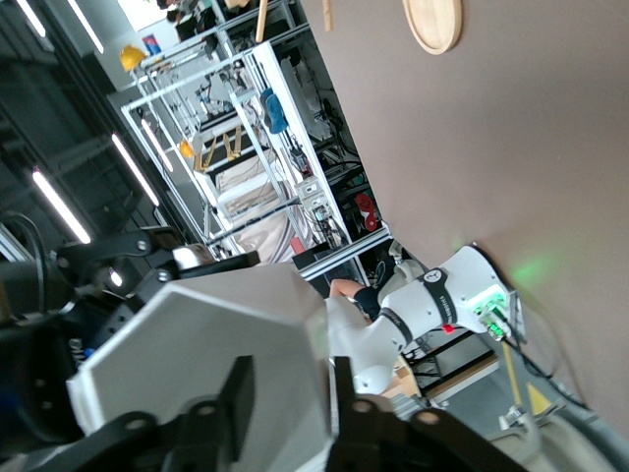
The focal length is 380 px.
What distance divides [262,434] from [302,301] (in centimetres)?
5.7

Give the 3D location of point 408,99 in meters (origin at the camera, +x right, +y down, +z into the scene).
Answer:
(0.200, -0.301, 0.830)

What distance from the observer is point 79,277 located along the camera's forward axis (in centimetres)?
26.0

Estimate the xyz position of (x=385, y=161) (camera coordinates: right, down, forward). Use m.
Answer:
(0.214, -0.236, 1.187)

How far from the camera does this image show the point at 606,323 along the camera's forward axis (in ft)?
1.865

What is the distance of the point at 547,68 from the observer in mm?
446

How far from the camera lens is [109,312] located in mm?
251

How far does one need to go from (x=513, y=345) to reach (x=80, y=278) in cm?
90.5

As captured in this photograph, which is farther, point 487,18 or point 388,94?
point 388,94

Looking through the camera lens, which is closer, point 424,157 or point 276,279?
point 276,279

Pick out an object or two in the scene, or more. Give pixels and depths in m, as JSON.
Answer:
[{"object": "cup wall", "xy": [225, 324], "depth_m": 0.159}]

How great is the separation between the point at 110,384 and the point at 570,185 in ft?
1.847

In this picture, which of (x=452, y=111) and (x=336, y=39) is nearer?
(x=452, y=111)

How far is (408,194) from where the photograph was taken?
3.729 feet

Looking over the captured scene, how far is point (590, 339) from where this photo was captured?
63.0 cm

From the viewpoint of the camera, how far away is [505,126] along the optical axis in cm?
56.9

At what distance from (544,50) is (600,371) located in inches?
21.19

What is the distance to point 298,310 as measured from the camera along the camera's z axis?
6.43 inches
